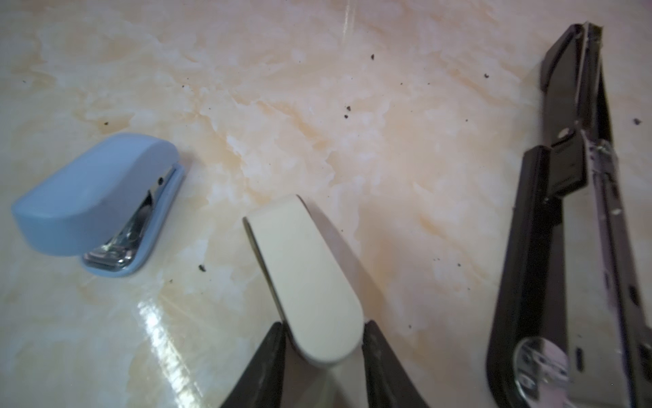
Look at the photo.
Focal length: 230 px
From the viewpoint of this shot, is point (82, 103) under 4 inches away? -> no
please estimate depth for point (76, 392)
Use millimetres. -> 86 millimetres
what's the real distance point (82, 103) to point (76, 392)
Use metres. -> 0.151 metres
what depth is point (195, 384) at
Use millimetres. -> 90 millimetres
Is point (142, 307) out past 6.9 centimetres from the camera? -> yes
